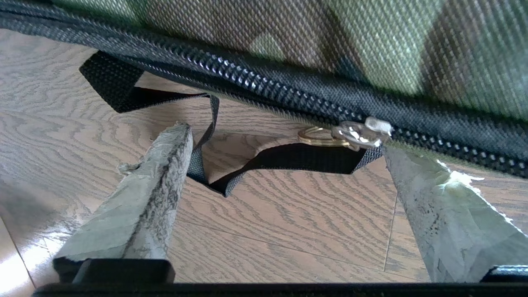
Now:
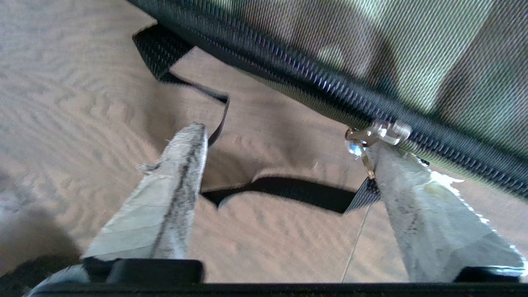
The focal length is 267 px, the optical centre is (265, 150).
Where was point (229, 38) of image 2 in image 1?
[141, 58]
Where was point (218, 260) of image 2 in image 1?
[253, 261]
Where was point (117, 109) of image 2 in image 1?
[123, 132]
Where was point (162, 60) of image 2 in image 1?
[115, 88]
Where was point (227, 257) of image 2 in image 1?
[260, 257]
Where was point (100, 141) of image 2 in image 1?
[117, 165]
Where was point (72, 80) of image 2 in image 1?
[78, 112]
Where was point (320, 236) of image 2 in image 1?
[350, 225]
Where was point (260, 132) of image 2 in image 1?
[263, 127]
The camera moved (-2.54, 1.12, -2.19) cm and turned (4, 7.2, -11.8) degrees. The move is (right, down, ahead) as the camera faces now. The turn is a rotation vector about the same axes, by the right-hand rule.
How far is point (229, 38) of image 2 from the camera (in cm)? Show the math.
In image 1: (141, 58)
Lens distortion: small
With the camera's turn undone = (141, 58) rotated by (-4, -7.2, 11.8) degrees = (123, 46)
Parallax in x = 123 - 229 = -106 px
Pixels from centre = 123 - 265 = -142 px
Depth = (focal length * move right - pixels from centre * move ahead) / parallax = (267 * (-2.54) - (-142) * (-2.19)) / (-106) = (-678.18 - 310.98) / (-106) = -989.16 / (-106) = 9.3 cm
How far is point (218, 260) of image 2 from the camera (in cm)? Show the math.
In image 1: (253, 261)
Lens distortion: small
With the camera's turn undone = (253, 261) rotated by (-4, -7.2, 11.8) degrees = (193, 277)
Parallax in x = 193 - 218 = -25 px
Pixels from centre = 193 - 265 = -72 px
Depth = (focal length * move right - pixels from centre * move ahead) / parallax = (267 * (-2.54) - (-72) * (-2.19)) / (-25) = (-678.18 - 157.68) / (-25) = -835.86 / (-25) = 33.4 cm
